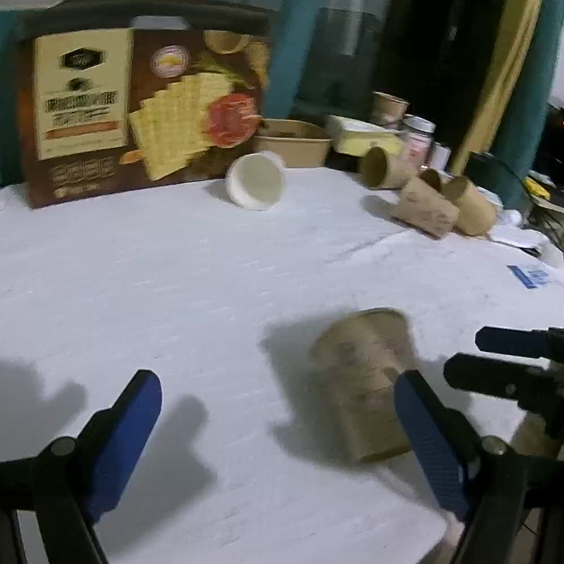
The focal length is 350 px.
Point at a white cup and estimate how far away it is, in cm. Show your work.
Location: (256, 180)
Endpoints: (223, 180), (285, 180)
Apparent size = 285 - 223 = 62 px
Real size ≈ 7.7 cm
Depth = focal length × real size / apparent size = 350 × 7.7 / 62 = 43.5 cm
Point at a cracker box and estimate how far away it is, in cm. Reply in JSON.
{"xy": [143, 94], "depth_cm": 34.7}
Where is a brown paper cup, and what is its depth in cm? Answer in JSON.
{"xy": [365, 386], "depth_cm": 19.5}
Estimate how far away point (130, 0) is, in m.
0.261
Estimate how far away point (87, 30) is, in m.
0.258
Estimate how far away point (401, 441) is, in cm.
17.5
